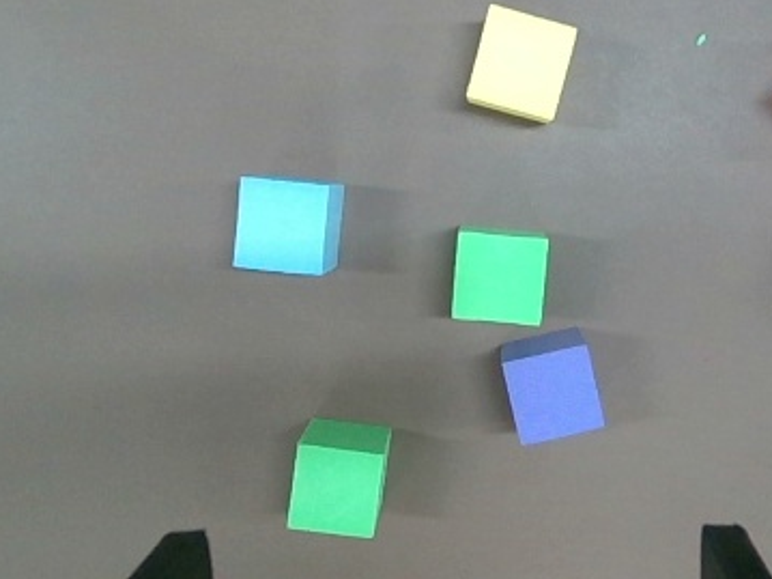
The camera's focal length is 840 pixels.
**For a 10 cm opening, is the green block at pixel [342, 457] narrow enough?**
Yes

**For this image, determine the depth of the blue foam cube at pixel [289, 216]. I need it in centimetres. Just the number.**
54.7

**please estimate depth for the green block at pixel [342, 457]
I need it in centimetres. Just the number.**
56.6

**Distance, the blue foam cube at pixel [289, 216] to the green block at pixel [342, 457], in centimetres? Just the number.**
16.8

